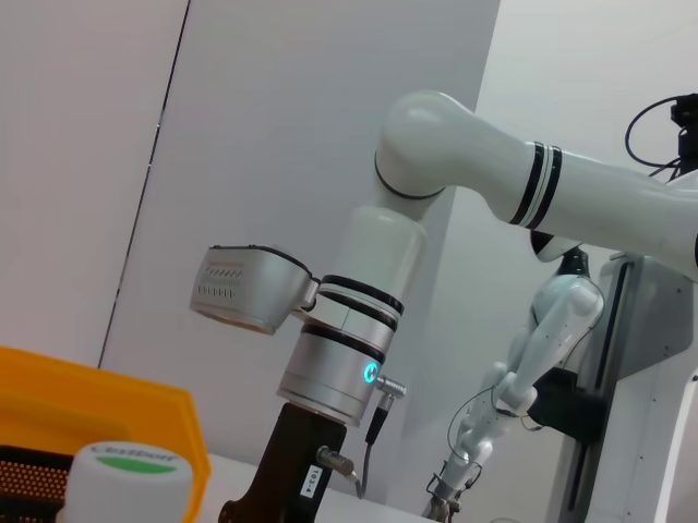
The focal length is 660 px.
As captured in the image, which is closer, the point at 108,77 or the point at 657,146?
the point at 108,77

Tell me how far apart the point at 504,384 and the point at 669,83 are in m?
1.20

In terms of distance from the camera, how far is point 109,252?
80.9 cm

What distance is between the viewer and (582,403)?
1859mm

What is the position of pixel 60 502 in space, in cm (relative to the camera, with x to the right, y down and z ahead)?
(-13.0, 11.0, 31.0)

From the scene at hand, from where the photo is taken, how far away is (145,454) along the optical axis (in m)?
0.19

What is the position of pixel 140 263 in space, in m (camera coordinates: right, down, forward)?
(-0.257, -0.002, 0.852)

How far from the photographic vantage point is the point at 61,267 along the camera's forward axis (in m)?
0.72

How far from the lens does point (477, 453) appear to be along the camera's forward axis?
1.86 meters

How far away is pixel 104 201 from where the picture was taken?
767 millimetres

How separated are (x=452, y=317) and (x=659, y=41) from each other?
1141 mm

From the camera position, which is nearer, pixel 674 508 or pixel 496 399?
pixel 496 399

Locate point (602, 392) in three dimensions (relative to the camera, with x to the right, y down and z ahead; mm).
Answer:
(727, 359, 1870)

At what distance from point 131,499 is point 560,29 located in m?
2.34

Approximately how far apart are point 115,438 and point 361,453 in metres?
0.45

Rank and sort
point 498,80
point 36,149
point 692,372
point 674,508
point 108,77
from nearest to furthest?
point 36,149 < point 108,77 < point 692,372 < point 498,80 < point 674,508

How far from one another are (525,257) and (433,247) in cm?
154.4

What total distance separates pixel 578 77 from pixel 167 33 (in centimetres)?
175.8

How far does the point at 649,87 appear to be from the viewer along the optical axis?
2231 mm

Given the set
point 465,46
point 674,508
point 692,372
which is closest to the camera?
point 465,46

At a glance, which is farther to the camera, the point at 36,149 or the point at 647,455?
the point at 647,455

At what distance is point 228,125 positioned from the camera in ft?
2.79

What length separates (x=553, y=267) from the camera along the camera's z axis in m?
2.29
